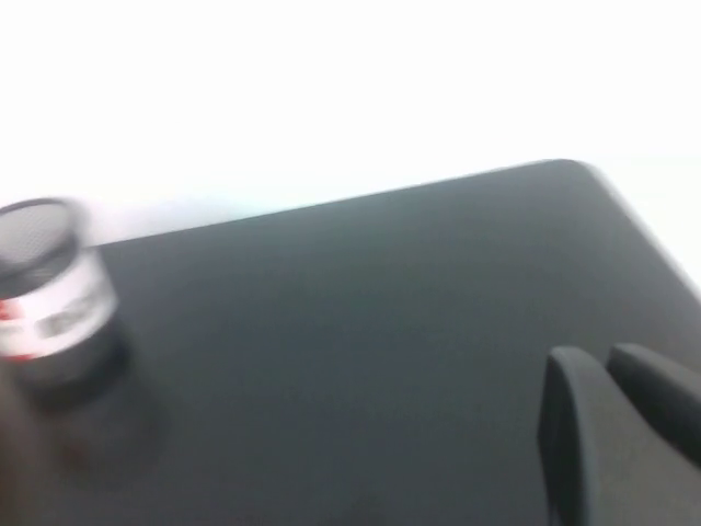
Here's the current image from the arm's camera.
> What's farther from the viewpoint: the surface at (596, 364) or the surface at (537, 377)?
surface at (537, 377)
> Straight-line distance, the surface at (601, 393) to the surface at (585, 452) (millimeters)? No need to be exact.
15
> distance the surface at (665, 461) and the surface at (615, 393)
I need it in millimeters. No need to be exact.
18
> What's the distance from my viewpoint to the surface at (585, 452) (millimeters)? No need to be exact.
84
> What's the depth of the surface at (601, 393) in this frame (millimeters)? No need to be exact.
96
